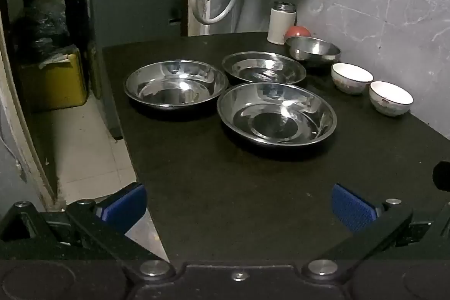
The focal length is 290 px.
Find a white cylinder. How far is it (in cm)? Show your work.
Location: (284, 11)
Edge pixels: (269, 21), (294, 25)
Size in pixels = √((294 - 269)² + (25 - 21)²) = 25 px
Real size ≈ 6.6 cm
Depth = focal length · real size / size in pixels = 290 · 6.6 / 25 = 76.6 cm
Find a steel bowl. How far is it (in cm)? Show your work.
Location: (269, 113)
Edge pixels: (218, 112), (336, 118)
Size in pixels = √((336 - 218)² + (118 - 112)²) = 118 px
Real size ≈ 16.4 cm
Depth = focal length · real size / size in pixels = 290 · 16.4 / 118 = 40.3 cm
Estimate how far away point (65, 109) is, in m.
1.68
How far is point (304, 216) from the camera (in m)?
0.28
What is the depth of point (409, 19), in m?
0.45
